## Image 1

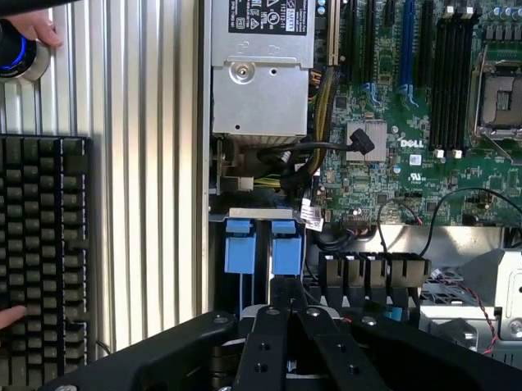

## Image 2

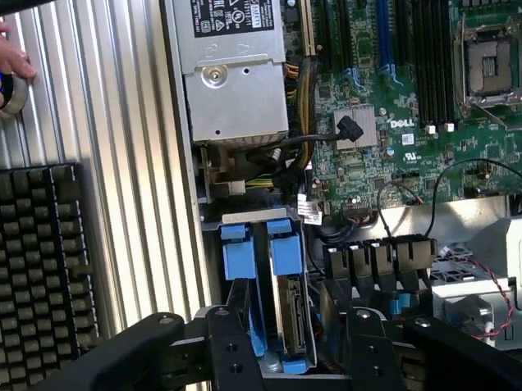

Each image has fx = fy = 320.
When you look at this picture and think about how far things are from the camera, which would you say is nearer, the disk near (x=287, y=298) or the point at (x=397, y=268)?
The disk near (x=287, y=298).
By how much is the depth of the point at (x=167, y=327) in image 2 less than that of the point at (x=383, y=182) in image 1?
27.3cm.
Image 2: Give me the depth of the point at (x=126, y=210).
Approximately 38.4cm.
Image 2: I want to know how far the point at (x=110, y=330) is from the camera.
Approximately 39.3cm.
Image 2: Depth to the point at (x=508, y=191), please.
Approximately 36.9cm.
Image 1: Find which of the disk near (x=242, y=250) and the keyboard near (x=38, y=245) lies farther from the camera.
The keyboard.
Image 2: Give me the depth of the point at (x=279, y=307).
Approximately 23.8cm.
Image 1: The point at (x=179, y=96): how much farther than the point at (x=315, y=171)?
Approximately 8.3cm.
